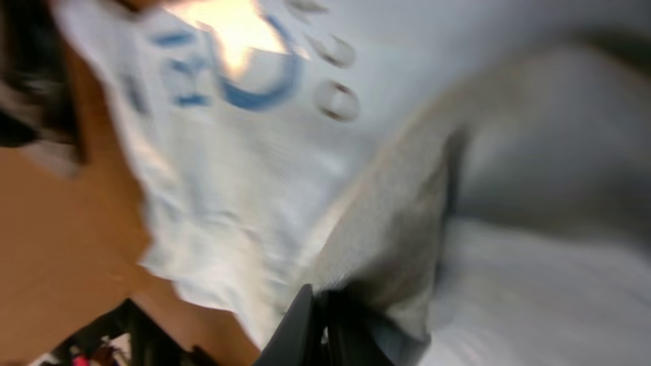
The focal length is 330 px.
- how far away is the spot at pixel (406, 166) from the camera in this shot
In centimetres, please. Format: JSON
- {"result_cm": 11.2}
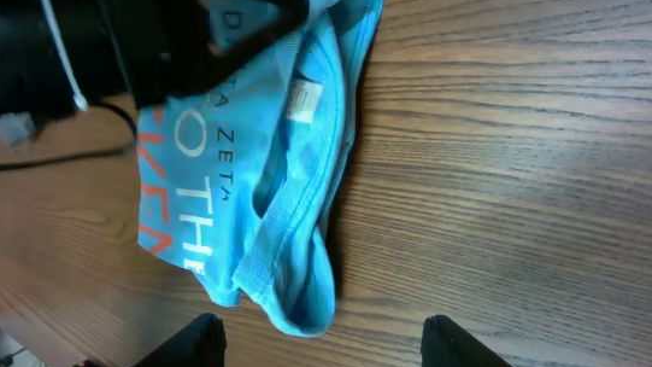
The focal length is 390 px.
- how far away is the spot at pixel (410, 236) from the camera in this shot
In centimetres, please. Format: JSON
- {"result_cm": 25.4}
